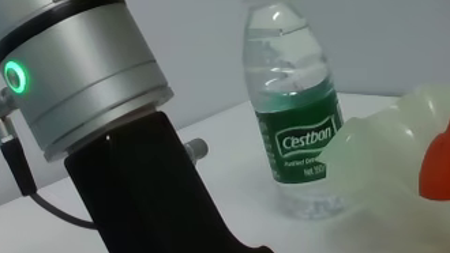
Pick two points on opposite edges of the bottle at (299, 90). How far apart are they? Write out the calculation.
Physical span ≈ 5.7 cm
Opposite edges: (253, 104), (331, 82)
Span in the image = √((331 - 253)² + (104 - 82)²) = 81 px
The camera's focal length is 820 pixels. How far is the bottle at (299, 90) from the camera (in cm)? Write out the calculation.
Depth = focal length × physical span / span in the image = 820 × 5.7 / 81 = 57.7 cm
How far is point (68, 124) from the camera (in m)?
0.32
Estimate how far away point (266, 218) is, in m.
0.60
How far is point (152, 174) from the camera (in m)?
0.31
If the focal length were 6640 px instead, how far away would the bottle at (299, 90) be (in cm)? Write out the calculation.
Depth = focal length × physical span / span in the image = 6640 × 5.7 / 81 = 467.3 cm
